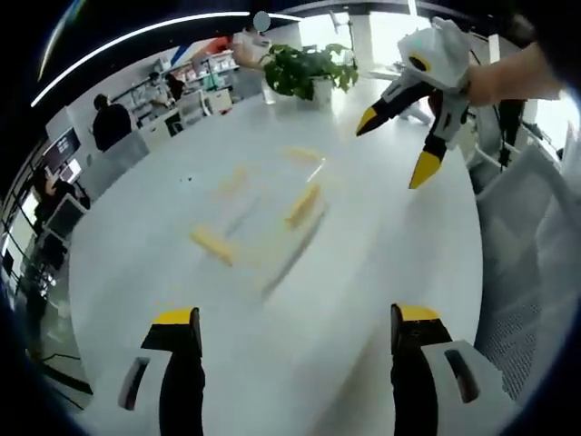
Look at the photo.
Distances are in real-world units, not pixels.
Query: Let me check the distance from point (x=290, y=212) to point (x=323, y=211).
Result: 104mm.
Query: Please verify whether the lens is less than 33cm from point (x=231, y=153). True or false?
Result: False.
